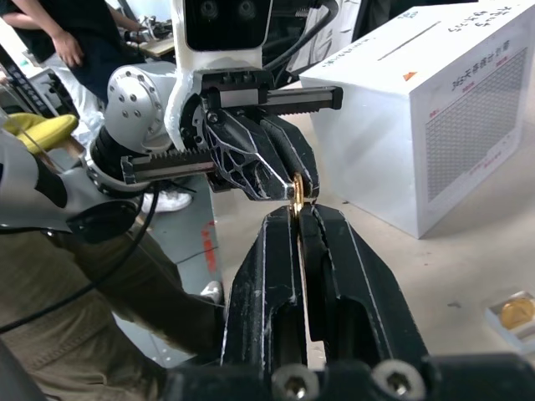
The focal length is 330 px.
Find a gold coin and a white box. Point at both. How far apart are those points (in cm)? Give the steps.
Gold coin: pixel (517, 313), depth ≈ 21.0 cm
White box: pixel (428, 120), depth ≈ 25.2 cm
Offset across the image ≈ 14.0 cm
Depth offset = 25.2 - 21.0 = 4.2 cm
Distance = √(offset across the image² + depth offset²) = √(14.0² + 4.2²) = 14.6 cm
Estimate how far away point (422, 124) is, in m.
0.250
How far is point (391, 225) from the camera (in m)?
0.326
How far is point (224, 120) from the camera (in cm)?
15.9
